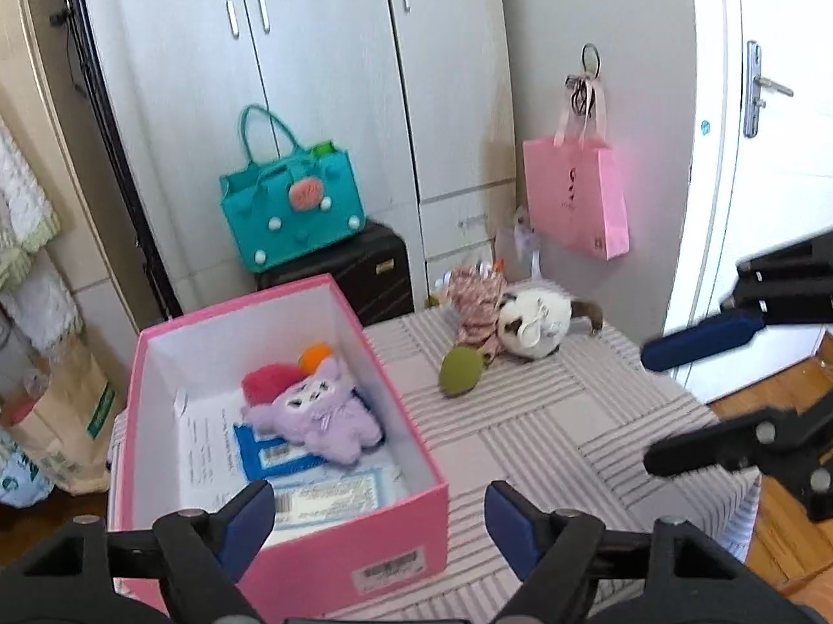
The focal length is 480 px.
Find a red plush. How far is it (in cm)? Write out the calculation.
Position in the image: (262, 385)
Edges: (245, 397), (297, 366)
Span in the image = √((297 - 245)² + (397 - 366)²) = 61 px
Real span ≈ 6.2 cm
Distance from the camera = focal length × real span / span in the image = 480 × 6.2 / 61 = 48.8 cm
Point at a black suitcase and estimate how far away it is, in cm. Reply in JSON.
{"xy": [366, 264], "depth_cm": 107.9}
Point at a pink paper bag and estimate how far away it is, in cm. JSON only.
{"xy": [573, 179], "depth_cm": 101.2}
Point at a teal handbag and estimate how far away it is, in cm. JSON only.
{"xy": [284, 208], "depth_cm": 97.1}
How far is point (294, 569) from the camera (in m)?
0.263
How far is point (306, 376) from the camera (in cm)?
49.7
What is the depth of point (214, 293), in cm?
120.5
